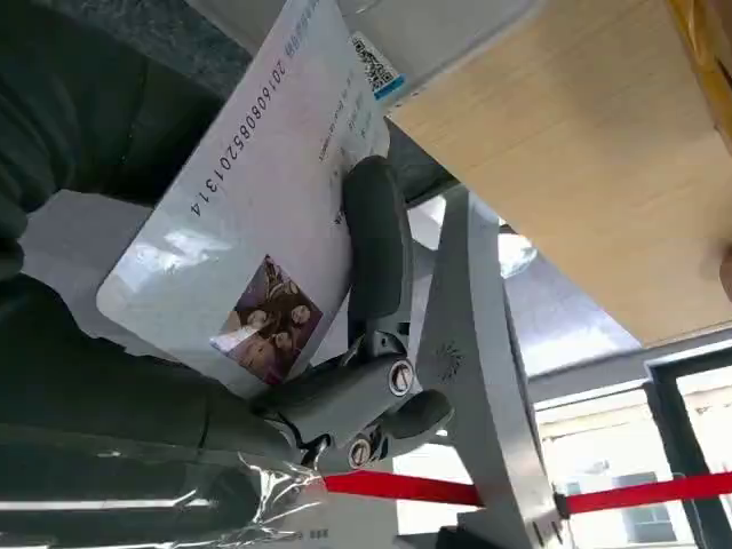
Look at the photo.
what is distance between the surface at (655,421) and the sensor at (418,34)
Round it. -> 377 cm
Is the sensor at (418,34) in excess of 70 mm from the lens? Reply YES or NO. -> YES
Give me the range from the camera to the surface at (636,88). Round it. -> 22 cm
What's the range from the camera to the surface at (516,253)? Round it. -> 180 cm
